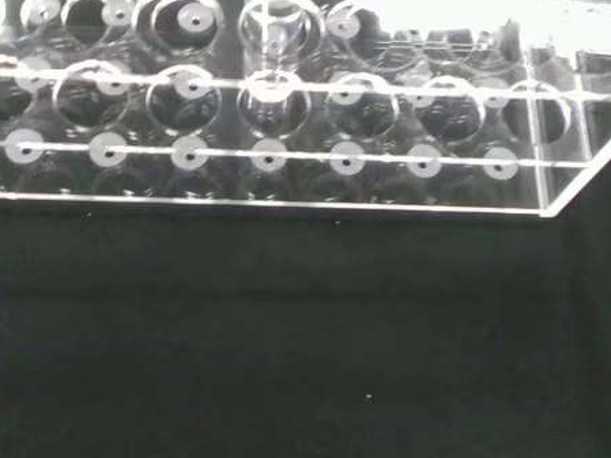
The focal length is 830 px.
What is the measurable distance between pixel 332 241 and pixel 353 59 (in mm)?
63

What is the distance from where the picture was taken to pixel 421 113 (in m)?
0.23

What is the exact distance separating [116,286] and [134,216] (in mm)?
22

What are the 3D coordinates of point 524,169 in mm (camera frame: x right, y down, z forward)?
(68, -19, 258)

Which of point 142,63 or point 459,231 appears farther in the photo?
point 459,231

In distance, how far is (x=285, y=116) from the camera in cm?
22.1

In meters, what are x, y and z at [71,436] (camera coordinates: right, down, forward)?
(-0.061, 0.055, 0.220)

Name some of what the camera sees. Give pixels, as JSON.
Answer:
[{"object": "clear rack", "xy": [259, 74]}]

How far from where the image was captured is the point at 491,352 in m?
0.24

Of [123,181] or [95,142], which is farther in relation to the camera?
[123,181]

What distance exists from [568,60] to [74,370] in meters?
0.15

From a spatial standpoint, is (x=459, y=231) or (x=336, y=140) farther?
(x=459, y=231)

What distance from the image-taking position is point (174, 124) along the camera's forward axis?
21.9 centimetres

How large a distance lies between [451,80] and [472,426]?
0.313 ft

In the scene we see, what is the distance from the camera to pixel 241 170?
0.813 ft

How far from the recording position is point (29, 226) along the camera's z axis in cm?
24.0

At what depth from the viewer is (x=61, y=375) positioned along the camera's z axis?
0.23 metres

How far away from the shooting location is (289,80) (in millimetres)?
197
